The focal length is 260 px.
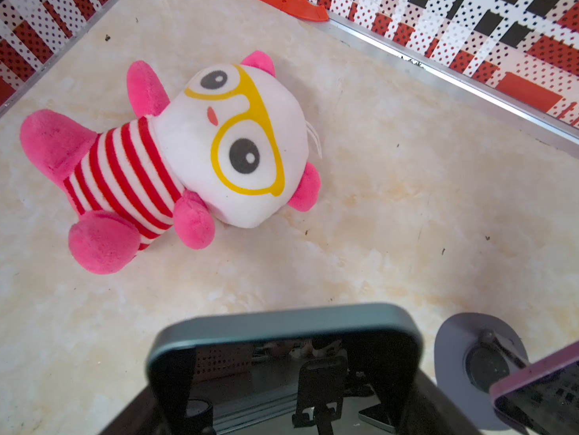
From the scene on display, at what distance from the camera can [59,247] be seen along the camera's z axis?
9.09 inches

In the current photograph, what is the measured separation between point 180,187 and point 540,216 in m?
0.34

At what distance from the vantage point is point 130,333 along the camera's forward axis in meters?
0.21

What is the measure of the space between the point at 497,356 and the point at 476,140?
199 millimetres

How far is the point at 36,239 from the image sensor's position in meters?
0.23

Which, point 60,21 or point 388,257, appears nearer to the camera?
point 388,257

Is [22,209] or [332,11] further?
[332,11]

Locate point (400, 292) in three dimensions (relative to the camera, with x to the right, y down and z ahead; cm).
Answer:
(9.8, 6.2, 23.5)

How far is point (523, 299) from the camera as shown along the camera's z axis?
0.783ft

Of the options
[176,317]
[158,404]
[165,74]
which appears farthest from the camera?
[165,74]

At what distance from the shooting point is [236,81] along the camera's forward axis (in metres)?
0.19

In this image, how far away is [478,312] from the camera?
233 millimetres

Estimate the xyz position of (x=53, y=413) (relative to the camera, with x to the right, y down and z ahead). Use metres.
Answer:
(-0.175, 0.135, 0.196)

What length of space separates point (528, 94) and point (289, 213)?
1.089 feet

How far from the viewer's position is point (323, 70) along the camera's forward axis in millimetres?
302

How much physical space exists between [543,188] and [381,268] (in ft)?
0.64

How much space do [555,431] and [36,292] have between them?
37.4cm

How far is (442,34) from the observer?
0.33 metres

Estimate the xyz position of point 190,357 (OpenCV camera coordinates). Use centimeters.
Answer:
(-2.3, 3.0, 6.1)

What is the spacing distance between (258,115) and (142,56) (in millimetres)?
203

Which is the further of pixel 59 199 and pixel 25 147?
pixel 59 199

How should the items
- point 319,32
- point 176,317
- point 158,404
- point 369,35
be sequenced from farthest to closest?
point 369,35
point 319,32
point 176,317
point 158,404

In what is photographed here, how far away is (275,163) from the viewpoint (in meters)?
0.19
